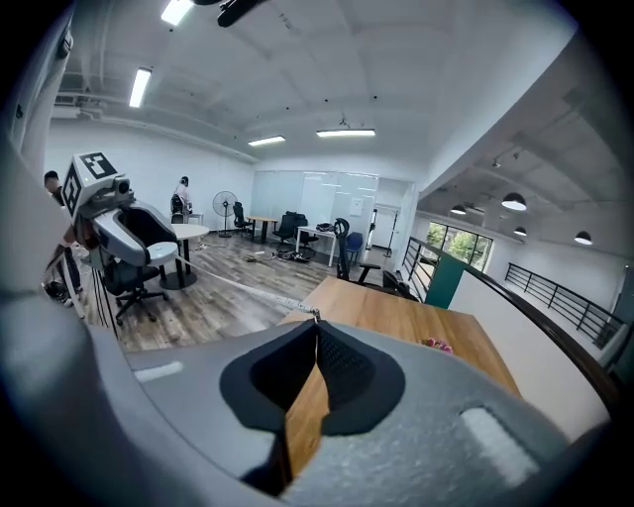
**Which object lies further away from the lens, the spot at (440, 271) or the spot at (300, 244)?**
spot at (300, 244)

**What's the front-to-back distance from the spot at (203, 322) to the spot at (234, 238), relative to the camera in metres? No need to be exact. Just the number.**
3.1

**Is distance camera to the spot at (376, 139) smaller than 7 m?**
Yep

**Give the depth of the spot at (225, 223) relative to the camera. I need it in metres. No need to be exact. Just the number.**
4.3

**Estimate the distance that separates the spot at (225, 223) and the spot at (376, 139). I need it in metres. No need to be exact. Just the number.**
5.0

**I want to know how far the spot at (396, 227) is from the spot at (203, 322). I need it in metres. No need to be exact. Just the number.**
5.8

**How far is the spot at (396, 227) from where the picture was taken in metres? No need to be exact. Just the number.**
5.1

